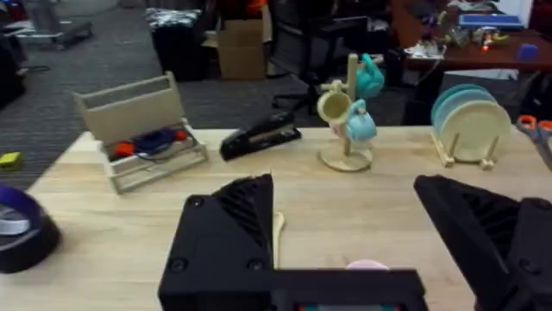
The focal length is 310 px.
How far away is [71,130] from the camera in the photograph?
241.2 centimetres

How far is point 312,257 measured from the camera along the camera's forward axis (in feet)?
1.472

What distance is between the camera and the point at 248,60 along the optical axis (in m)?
3.123

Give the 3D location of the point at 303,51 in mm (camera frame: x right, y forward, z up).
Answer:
(195, 2062, 703)

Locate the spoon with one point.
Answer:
(278, 232)

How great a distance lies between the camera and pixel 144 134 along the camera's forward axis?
0.643 m

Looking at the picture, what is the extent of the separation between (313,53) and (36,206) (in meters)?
1.903

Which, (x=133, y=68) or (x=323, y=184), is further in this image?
(x=133, y=68)

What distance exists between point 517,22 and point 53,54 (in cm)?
472.7

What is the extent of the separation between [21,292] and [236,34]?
290.9 centimetres

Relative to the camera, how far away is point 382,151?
2.137ft

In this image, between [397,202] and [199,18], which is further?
[199,18]

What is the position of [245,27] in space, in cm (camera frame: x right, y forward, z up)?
(-27.5, 306.6, 128.1)

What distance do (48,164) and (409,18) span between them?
2.537 meters

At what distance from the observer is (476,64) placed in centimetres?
134.6

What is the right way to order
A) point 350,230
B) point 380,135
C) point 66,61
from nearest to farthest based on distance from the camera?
point 350,230 < point 380,135 < point 66,61

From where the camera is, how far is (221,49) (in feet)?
10.154

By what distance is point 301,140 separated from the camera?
0.696m
